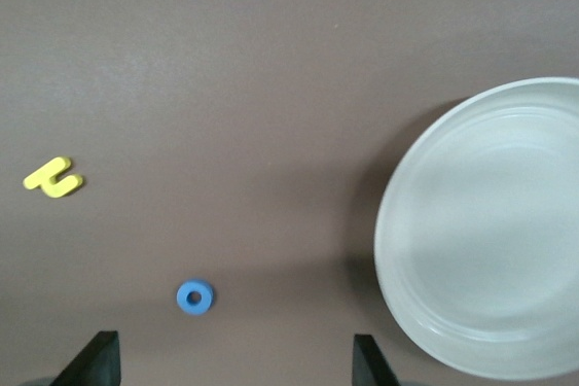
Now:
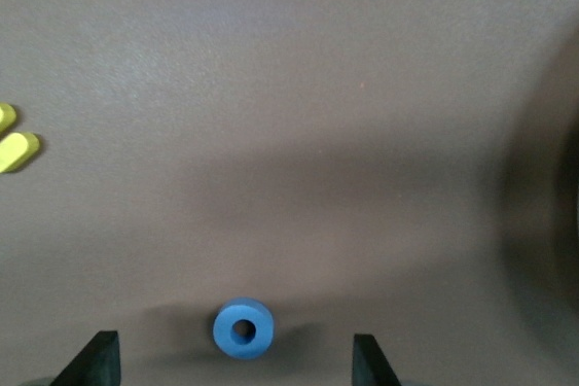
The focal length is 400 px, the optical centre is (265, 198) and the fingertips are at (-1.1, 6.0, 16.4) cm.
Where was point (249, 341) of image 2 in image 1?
[197, 304]
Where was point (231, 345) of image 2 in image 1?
[186, 305]
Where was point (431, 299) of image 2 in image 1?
[303, 283]
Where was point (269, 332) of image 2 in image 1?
[209, 299]
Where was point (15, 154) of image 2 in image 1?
[70, 187]
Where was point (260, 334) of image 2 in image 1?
[204, 300]
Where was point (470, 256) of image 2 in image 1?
[328, 256]
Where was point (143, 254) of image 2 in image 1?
[139, 250]
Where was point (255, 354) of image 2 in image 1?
[200, 312]
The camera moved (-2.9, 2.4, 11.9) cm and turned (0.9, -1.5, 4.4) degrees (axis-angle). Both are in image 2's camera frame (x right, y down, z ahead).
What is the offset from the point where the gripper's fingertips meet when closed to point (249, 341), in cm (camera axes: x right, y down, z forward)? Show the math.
Match in image 1: (197, 304)
Lens distortion: small
Corrected for the turn = (197, 304) rotated by (-0.9, 1.5, -4.4) degrees = (216, 315)
Disparity in x = 216 − 249 = -33 px
Pixels from centre = 216 − 265 = -49 px
Depth = (focal length × move right − pixels from centre × move ahead) ÷ disparity = (400 × (-2.9) − (-49) × 11.9) ÷ (-33) = (-1160 − (-583.1)) ÷ (-33) = -576.9 ÷ (-33) = 17.5 cm
Right of the camera = (x − centre x) × depth ÷ focal length = (249 − 265) × 17.5 ÷ 400 = -0.7 cm
Down from the camera = (y − centre y) × depth ÷ focal length = (341 − 198) × 17.5 ÷ 400 = 6.3 cm
From the fingertips = (right, down, depth) − fingertips = (-0.7, 6.3, 17.5) − (-1.1, 6.0, 16.4) = (0.4, 0.3, 1.1) cm
If I closed now, would that point be between the fingertips? maybe
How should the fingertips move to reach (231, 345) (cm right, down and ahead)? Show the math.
Match in image 1: (186, 305)
Lens distortion: small
Corrected for the turn = (186, 305) rotated by (-0.9, 1.5, -4.4) degrees = (205, 317)
Disparity in y = 317 − 345 = -28 px
Pixels from centre = 317 − 198 = 119 px
Depth = (focal length × move down − pixels from centre × move ahead) ÷ disparity = (400 × 2.4 − 119 × 11.9) ÷ (-28) = (960 − 1416.1) ÷ (-28) = -456.1 ÷ (-28) = 16.3 cm
Right of the camera = (x − centre x) × depth ÷ focal length = (231 − 265) × 16.3 ÷ 400 = -1.4 cm
Down from the camera = (y − centre y) × depth ÷ focal length = (345 − 198) × 16.3 ÷ 400 = 6.0 cm
From the fingertips = (right, down, depth) − fingertips = (-1.4, 6.0, 16.3) − (-1.1, 6.0, 16.4) = (-0.3, 0.0, -0.1) cm
If I closed now, would that point be between the fingertips? yes
